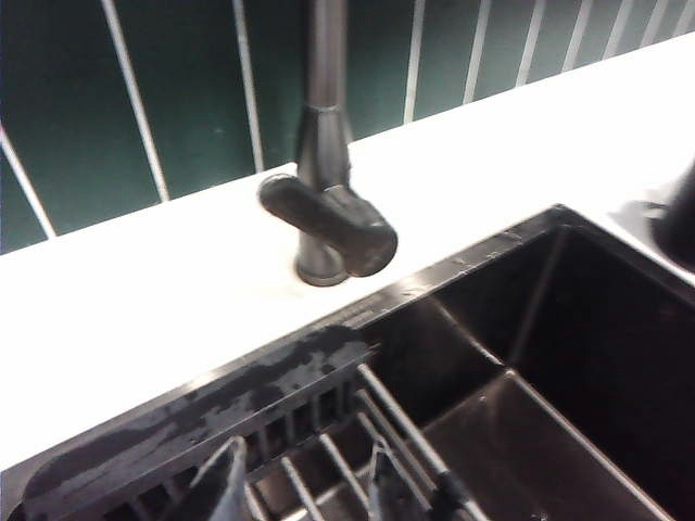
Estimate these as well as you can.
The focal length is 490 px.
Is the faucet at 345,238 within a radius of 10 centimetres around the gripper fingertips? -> No.
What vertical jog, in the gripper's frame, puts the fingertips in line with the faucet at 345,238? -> 4.9 centimetres down.
